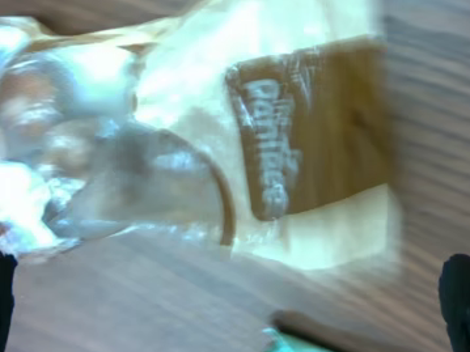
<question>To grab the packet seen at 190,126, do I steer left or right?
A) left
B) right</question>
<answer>A)</answer>
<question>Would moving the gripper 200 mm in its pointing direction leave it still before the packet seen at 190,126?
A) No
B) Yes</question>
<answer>A)</answer>
